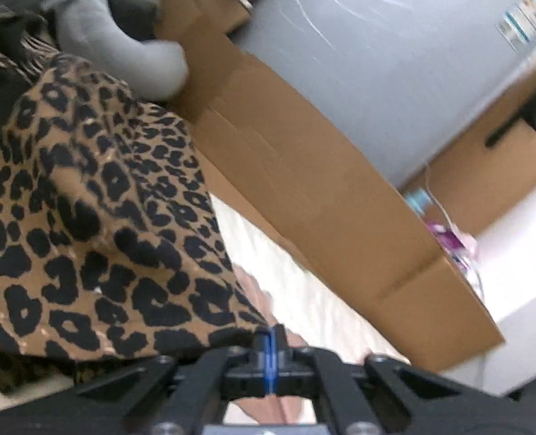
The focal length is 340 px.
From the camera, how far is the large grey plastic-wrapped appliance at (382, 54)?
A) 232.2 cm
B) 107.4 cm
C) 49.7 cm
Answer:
C
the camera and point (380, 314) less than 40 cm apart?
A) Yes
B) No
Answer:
B
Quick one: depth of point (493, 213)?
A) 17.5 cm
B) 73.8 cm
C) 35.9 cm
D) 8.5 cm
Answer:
B
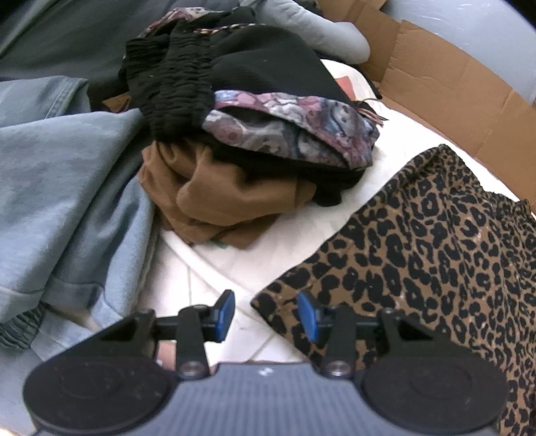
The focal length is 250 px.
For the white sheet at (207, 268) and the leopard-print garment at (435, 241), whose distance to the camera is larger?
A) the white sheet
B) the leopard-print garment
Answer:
B
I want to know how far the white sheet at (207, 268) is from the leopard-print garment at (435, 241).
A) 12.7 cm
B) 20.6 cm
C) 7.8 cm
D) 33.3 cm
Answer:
B
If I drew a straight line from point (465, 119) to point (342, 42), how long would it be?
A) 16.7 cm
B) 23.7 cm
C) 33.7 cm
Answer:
C
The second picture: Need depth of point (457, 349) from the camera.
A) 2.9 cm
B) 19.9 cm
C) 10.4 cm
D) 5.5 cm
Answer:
D
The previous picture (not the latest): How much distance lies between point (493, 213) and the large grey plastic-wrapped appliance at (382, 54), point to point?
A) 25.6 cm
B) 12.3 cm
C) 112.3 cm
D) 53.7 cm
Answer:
D
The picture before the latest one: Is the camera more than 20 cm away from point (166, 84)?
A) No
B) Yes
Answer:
B
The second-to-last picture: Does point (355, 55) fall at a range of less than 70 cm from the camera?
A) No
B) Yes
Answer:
B
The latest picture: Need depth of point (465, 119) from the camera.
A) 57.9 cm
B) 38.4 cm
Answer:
B
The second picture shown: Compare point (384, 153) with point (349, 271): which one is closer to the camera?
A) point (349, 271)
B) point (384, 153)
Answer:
A
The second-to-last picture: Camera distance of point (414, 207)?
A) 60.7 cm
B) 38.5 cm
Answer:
A
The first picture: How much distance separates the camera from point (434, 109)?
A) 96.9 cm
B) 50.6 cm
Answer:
B
